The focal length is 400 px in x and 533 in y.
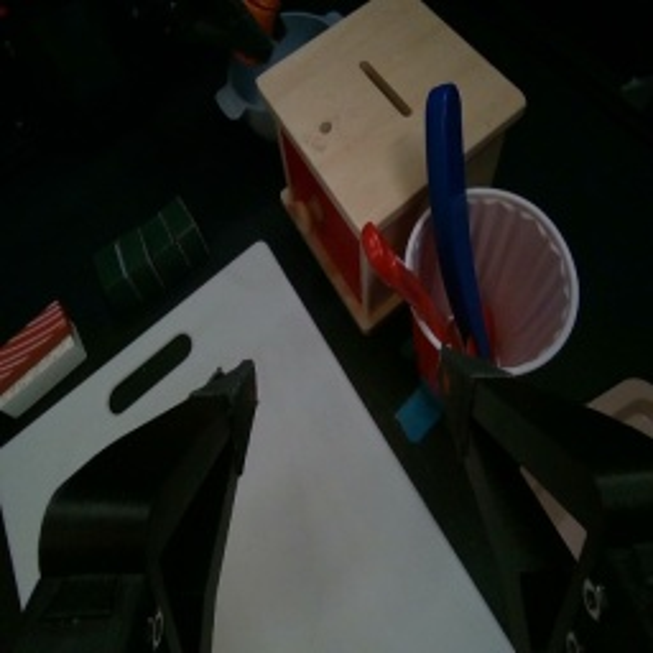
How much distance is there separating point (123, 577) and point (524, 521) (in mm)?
97

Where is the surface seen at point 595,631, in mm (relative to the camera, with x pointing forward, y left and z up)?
(74, -51, -43)

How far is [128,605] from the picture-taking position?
0.067 metres

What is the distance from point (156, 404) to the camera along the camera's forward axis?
0.349m

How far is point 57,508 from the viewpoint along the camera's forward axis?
0.072 metres

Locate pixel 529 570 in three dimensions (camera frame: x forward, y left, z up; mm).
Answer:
(101, -52, -46)

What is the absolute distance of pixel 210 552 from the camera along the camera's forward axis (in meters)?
0.105

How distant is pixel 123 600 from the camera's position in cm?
6.8

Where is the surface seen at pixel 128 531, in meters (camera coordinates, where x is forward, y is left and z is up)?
(0.070, 0.035, -0.027)

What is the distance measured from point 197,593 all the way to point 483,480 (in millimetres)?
82

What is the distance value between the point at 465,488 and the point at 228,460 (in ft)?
0.808

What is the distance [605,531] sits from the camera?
0.071m

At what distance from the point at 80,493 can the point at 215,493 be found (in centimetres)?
4.5

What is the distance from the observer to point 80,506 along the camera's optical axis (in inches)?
2.83

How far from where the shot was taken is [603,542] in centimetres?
7.2

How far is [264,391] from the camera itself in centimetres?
34.3
